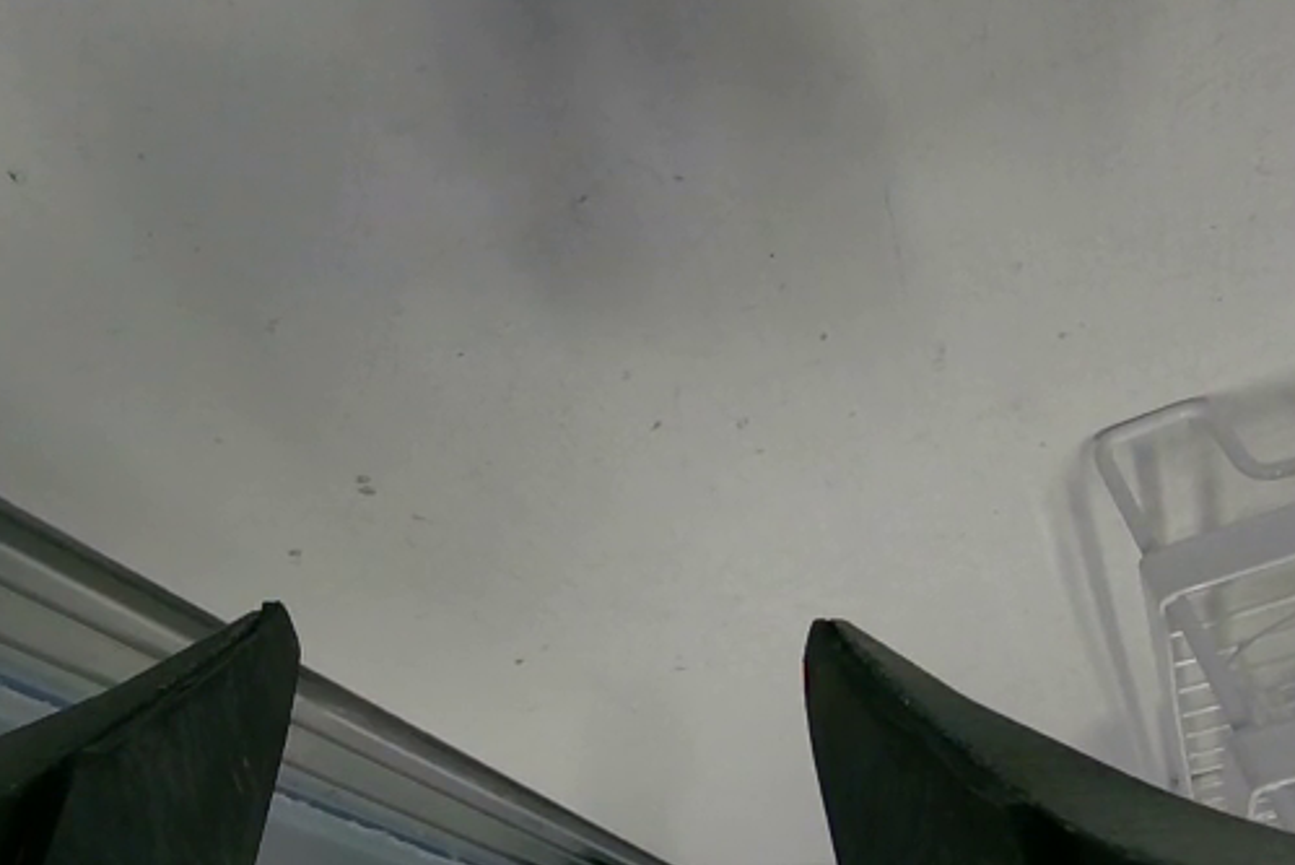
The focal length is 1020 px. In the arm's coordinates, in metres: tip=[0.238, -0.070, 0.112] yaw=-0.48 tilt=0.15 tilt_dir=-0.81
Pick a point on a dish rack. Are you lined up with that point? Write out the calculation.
Dish rack: at (1246, 539)
Going straight down, the gripper lands at: (492, 191)
Error right in the picture ≈ 0.189 m
Error up in the picture ≈ -0.086 m
Picture right, in the arm's axes = (cos(yaw), sin(yaw)) = (cos(-0.48), sin(-0.48)) = (0.887, -0.462)
Picture up, in the arm's axes = (-sin(yaw), cos(yaw)) = (0.462, 0.887)
Move = error right · picture right + error up · picture up = 0.189 · (0.887, -0.462) + (-0.086) · (0.462, 0.887) = (0.128, -0.164) m
New position = tip + move = (0.238, -0.070) + (0.128, -0.164) = (0.366, -0.234) m
Length of the move = √(0.128² + (-0.164)²) = 0.208 m
Lined up (within 0.02 m)? 0.208 ≥ 0.02, so no
